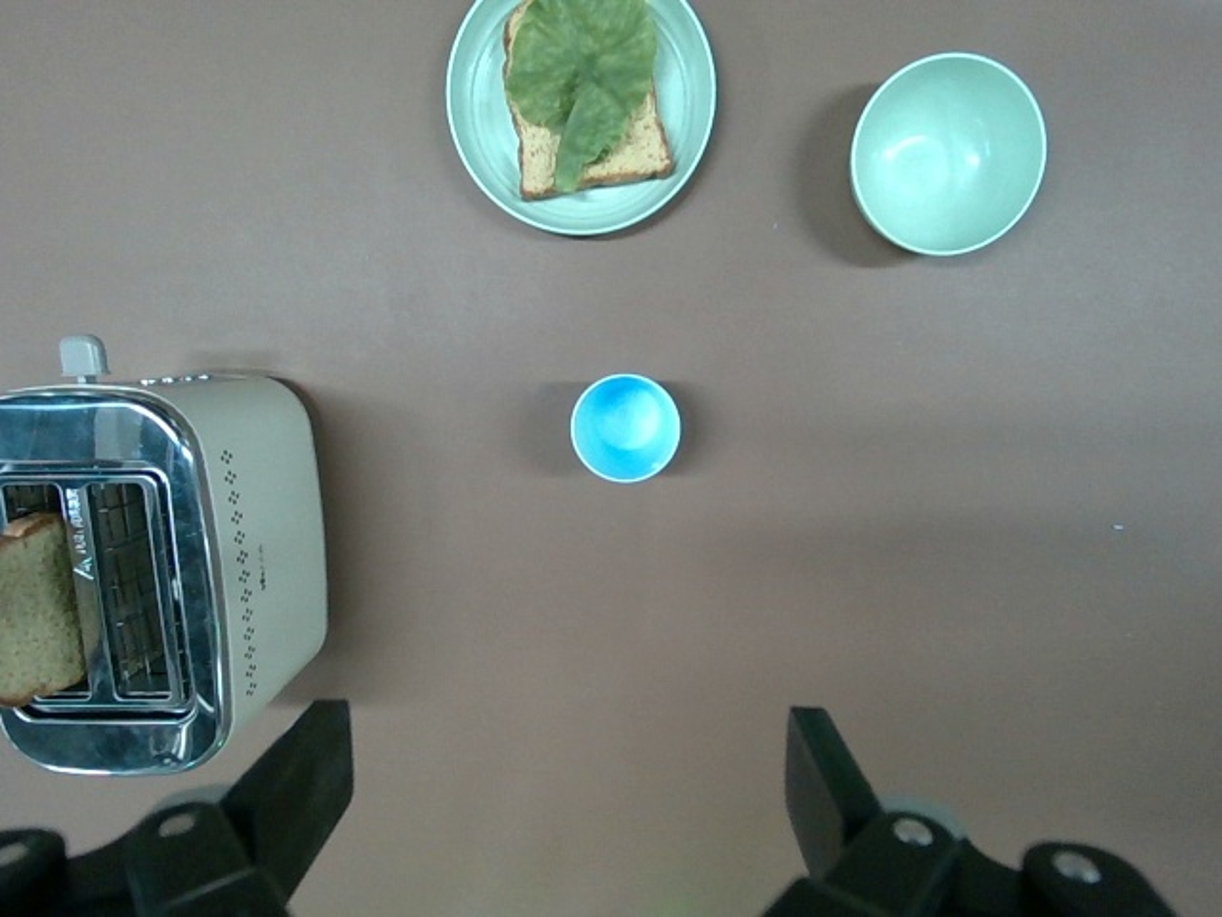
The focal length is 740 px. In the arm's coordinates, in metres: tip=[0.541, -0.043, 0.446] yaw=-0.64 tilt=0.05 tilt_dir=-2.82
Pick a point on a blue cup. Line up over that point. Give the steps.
Blue cup: at (625, 425)
Spot straight below the gripper: (618, 484)
Offset right in the picture: about 0.006 m
Offset up in the picture: about 0.041 m
Picture right, in the arm's axes = (cos(yaw), sin(yaw)) = (cos(-0.64), sin(-0.64)) = (0.802, -0.597)
Picture up, in the arm's axes = (-sin(yaw), cos(yaw)) = (0.597, 0.802)
Move = offset right * picture right + offset up * picture up = 0.006 * (0.802, -0.597) + 0.041 * (0.597, 0.802) = (0.029, 0.029) m
Target = tip + move = (0.541, -0.043) + (0.029, 0.029) = (0.570, -0.014) m
Distance to move = sqrt(0.029^2 + 0.029^2) = 0.041 m
Lined up to begin with (within 0.02 m)? 0.041 >= 0.02, so no
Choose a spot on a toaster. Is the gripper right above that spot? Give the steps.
Toaster: at (180, 478)
Spot straight below the gripper: (618, 484)
Offset right in the picture: about -0.257 m
Offset up in the picture: about 0.026 m
Picture right, in the arm's axes = (cos(yaw), sin(yaw)) = (cos(-0.64), sin(-0.64)) = (0.802, -0.597)
Picture up, in the arm's axes = (-sin(yaw), cos(yaw)) = (0.597, 0.802)
Move = offset right * picture right + offset up * picture up = -0.257 * (0.802, -0.597) + 0.026 * (0.597, 0.802) = (-0.191, 0.174) m
Target = tip + move = (0.541, -0.043) + (-0.191, 0.174) = (0.350, 0.131) m
Distance to move = sqrt((-0.191)^2 + 0.174^2) = 0.258 m
Lined up (within 0.02 m)? 0.258 >= 0.02, so no
